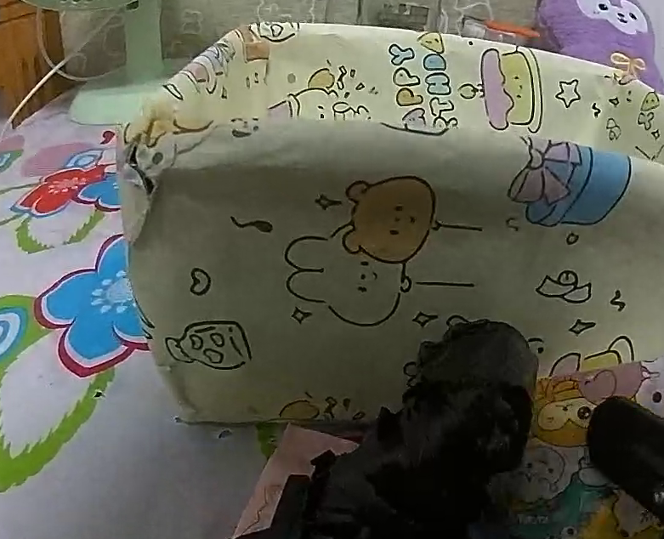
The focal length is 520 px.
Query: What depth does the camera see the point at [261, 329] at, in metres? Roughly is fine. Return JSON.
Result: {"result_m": 0.14}
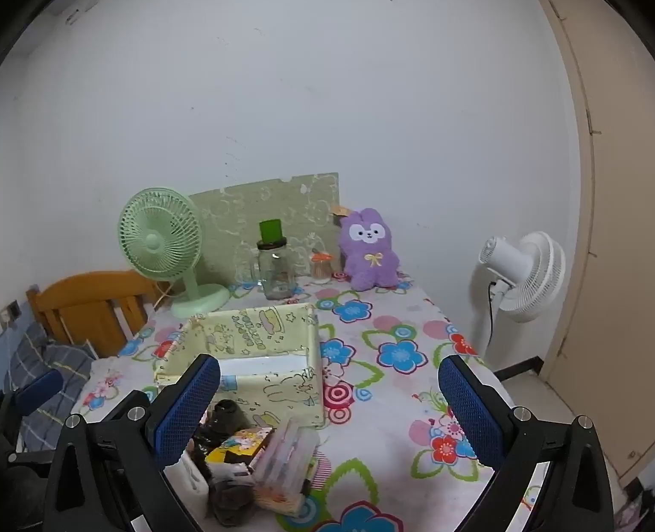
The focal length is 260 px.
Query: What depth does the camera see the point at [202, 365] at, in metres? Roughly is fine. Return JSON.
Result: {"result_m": 0.10}
